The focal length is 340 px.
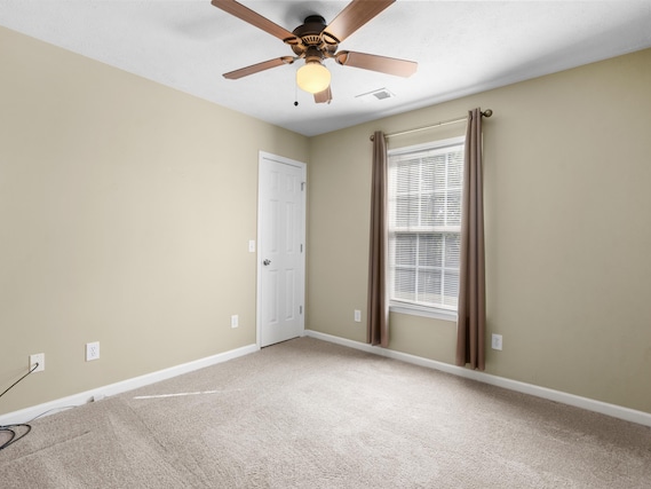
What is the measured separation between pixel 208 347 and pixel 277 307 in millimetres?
968

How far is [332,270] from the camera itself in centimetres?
420

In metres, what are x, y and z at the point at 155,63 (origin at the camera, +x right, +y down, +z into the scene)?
(-1.31, -1.39, 2.63)

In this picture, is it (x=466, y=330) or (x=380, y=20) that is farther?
(x=466, y=330)

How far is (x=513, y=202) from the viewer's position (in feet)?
9.54

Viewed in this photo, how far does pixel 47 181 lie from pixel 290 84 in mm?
1968

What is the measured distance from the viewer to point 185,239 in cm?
318

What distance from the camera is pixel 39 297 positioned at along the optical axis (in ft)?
7.63

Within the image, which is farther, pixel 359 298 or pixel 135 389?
pixel 359 298

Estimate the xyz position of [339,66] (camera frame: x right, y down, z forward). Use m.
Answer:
(0.10, -1.38, 2.69)

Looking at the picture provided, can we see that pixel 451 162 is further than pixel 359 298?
No

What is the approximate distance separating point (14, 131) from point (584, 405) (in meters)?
4.39

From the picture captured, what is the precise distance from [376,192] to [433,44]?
1560 millimetres

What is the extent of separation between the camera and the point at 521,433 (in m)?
2.24

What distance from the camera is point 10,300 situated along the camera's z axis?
7.22 ft

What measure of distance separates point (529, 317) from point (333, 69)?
254 cm

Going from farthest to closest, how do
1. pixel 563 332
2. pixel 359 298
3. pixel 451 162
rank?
pixel 359 298 → pixel 451 162 → pixel 563 332

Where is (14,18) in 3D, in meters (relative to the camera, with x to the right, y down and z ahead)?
(-1.93, -1.40, 2.11)

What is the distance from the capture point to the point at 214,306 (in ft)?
11.3

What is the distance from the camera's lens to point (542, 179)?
2.77m

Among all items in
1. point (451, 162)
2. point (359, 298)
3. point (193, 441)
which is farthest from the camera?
point (359, 298)

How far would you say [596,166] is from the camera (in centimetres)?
254

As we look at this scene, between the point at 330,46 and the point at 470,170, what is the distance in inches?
64.4
